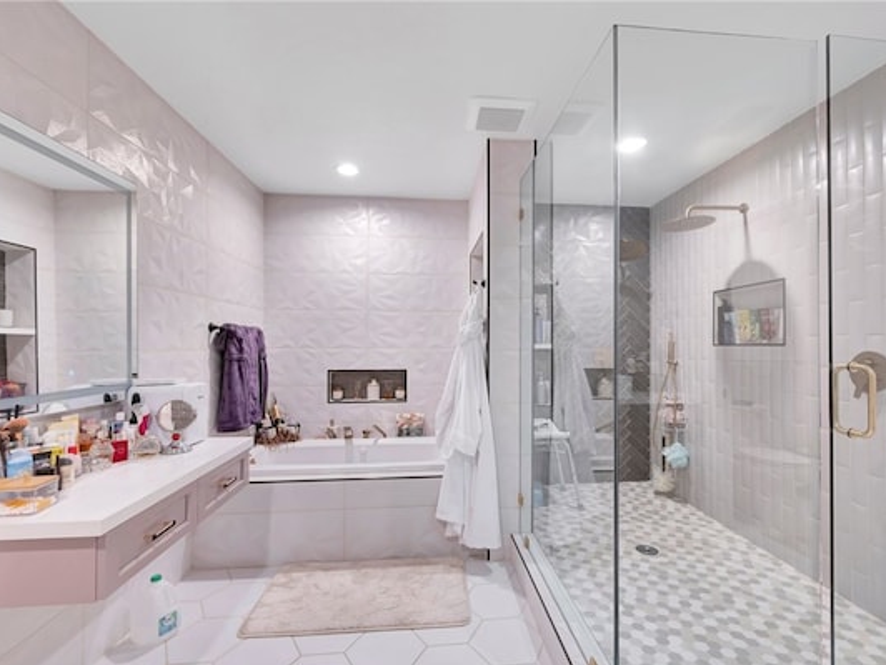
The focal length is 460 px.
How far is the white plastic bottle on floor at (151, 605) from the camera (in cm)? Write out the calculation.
Edges: (154, 573), (154, 644)
True size ≈ 29.5 cm
Apparent size = 644 - 573 = 71 px
Depth = focal length * true size / apparent size = 460 * 29.5 / 71 = 191.1 cm
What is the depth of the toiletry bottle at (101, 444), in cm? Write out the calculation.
Edges: (98, 424), (98, 470)
True size ≈ 16.2 cm
Apparent size = 470 - 424 = 46 px
Depth = focal length * true size / apparent size = 460 * 16.2 / 46 = 162.0 cm
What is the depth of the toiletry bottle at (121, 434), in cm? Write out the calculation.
Edges: (119, 411), (120, 462)
True size ≈ 18.8 cm
Apparent size = sqrt((120 - 119)^2 + (462 - 411)^2) = 51 px
Depth = focal length * true size / apparent size = 460 * 18.8 / 51 = 169.6 cm
